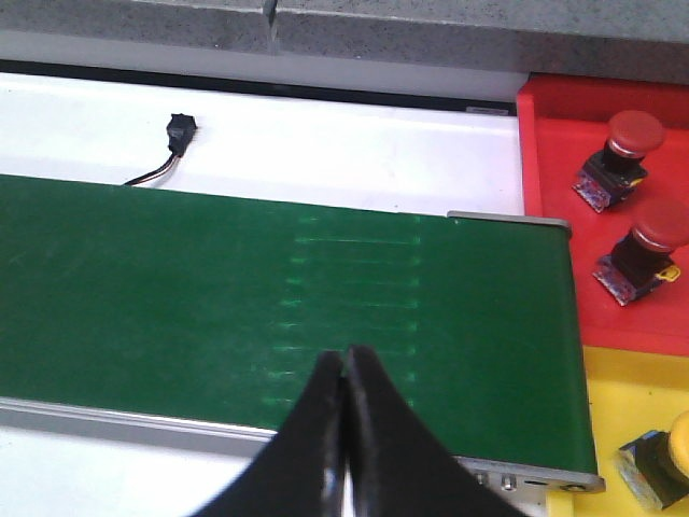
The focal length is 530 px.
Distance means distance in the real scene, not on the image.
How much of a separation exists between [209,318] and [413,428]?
242mm

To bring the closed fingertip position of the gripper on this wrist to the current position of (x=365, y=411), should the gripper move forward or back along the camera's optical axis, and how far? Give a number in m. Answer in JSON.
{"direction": "back", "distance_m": 0.029}

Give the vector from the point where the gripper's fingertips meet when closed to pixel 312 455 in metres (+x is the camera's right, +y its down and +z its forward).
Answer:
(-0.007, -0.002, -0.041)

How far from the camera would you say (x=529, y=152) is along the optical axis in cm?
42.2

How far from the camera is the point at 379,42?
1.414 ft

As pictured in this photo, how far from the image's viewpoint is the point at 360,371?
0.336 feet

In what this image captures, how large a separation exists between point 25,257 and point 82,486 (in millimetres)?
143

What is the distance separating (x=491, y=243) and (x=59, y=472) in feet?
0.986

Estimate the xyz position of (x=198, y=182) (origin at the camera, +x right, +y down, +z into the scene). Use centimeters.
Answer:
(-12.2, -5.4, 45.5)

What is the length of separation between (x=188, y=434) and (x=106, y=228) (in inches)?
5.63

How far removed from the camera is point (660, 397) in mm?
343

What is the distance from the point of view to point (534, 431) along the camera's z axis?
0.270m

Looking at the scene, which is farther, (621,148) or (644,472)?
(621,148)

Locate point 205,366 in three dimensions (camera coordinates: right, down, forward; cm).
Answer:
(-7.4, 6.6, 29.1)

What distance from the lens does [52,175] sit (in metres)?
0.462

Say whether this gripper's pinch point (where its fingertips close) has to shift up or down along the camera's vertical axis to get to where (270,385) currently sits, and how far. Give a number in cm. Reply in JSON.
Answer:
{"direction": "down", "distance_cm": 4.3}

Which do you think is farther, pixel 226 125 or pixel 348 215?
pixel 226 125

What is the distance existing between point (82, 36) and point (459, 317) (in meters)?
0.407

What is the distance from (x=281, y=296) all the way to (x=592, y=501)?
21.7 cm

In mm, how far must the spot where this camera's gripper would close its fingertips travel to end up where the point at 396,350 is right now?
183

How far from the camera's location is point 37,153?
0.476 metres

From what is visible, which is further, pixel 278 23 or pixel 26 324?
pixel 278 23

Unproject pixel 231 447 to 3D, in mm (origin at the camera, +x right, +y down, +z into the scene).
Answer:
(-62, 115, 304)

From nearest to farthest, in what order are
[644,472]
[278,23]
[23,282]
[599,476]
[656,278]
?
[599,476]
[644,472]
[23,282]
[656,278]
[278,23]

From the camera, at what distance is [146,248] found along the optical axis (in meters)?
0.334

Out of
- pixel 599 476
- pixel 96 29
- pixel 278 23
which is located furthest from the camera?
pixel 96 29

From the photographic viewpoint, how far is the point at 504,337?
0.298 metres
